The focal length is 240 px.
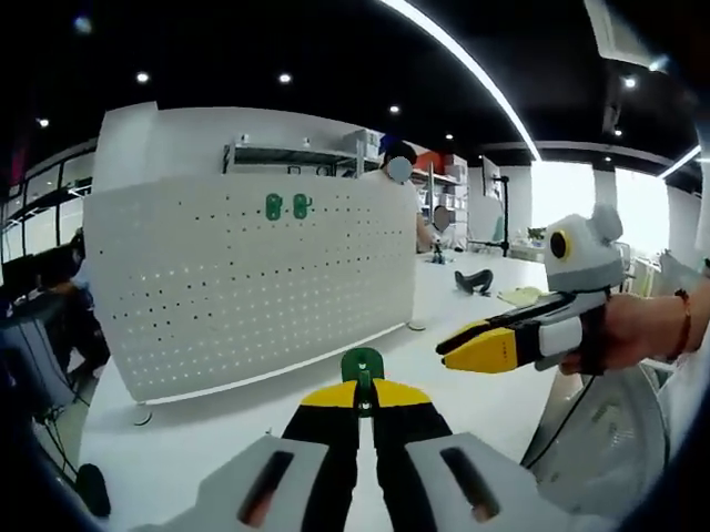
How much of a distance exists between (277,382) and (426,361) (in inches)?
11.99

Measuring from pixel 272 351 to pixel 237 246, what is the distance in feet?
0.671

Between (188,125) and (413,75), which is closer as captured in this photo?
(188,125)

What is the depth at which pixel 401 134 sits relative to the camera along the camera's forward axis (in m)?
3.706

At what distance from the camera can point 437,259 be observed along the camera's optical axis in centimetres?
151.4

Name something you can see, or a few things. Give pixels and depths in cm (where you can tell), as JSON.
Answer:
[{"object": "white table", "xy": [199, 432], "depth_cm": 23.0}, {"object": "white perforated mounting plate", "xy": [256, 283], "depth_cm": 36.6}, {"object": "wire fan guard", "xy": [616, 444]}, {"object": "small green hook", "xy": [363, 366], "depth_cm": 13.2}]

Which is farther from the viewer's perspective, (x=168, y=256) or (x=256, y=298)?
(x=256, y=298)

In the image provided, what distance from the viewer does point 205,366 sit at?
32.0cm

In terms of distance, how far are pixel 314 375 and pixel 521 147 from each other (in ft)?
17.921

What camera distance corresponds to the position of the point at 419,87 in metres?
2.426

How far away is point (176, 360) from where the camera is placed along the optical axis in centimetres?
28.4

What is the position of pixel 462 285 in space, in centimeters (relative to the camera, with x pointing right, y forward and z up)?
(40.4, 87.1, -5.5)

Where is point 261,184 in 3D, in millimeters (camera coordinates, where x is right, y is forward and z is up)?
(-162, 339, 142)

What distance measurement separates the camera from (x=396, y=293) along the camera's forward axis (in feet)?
1.945

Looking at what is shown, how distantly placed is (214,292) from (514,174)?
19.899 feet

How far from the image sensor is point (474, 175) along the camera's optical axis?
4.756m

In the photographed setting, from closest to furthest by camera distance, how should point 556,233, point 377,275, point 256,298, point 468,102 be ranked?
point 556,233 < point 256,298 < point 377,275 < point 468,102

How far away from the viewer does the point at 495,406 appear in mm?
299
